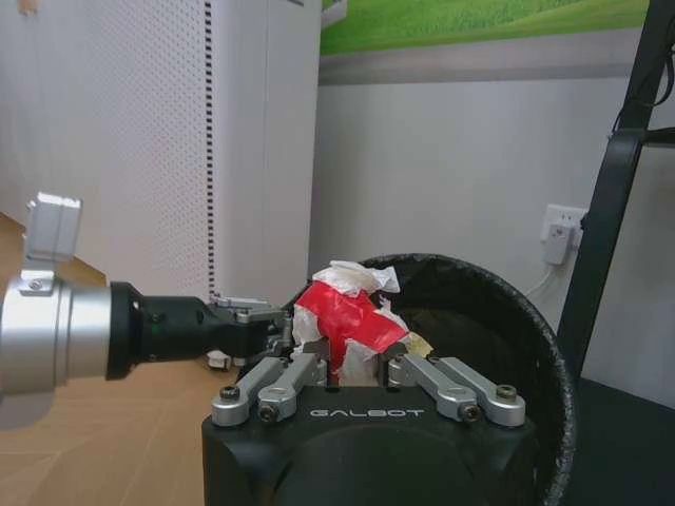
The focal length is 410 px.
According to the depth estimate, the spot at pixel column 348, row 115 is 1208 mm from the camera.
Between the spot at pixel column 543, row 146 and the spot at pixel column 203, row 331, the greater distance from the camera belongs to the spot at pixel column 543, row 146.
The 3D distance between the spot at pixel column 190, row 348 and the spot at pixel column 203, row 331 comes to 16 mm.
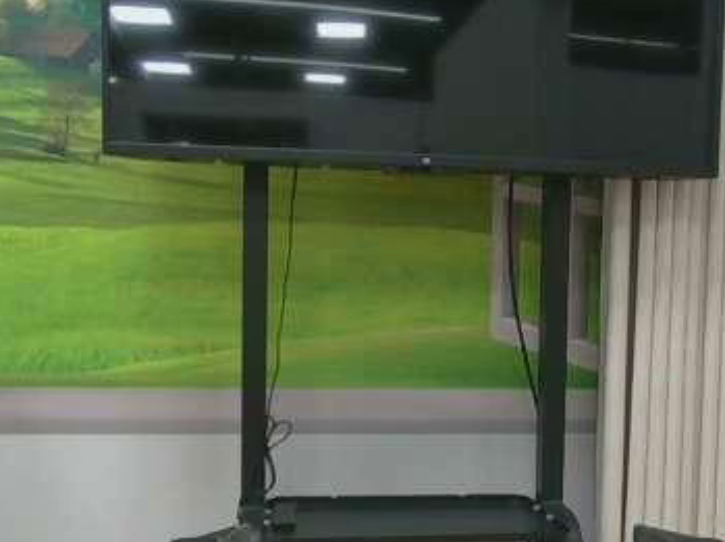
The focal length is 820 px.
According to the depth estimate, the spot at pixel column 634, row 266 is 1422 mm from the camera.
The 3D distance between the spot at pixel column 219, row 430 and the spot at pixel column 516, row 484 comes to 573 mm.
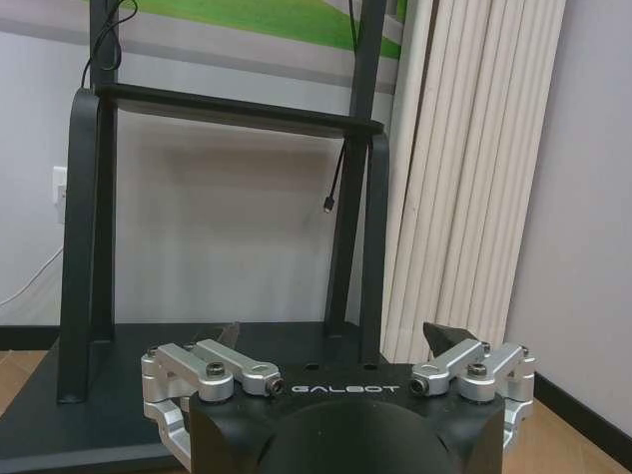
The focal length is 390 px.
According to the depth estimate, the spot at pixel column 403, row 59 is 906 mm from the camera.
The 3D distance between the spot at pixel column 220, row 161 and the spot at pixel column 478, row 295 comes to 734 mm.
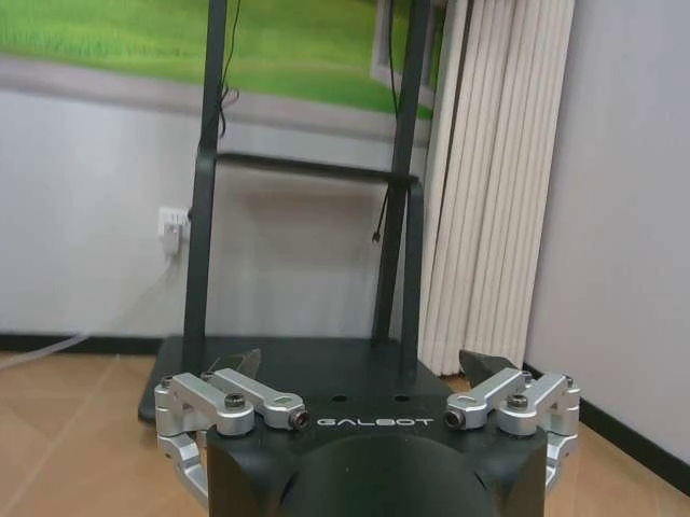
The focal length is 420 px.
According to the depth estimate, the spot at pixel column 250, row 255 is 1244 mm from the camera.
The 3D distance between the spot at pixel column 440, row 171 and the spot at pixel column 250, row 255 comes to 600 mm.
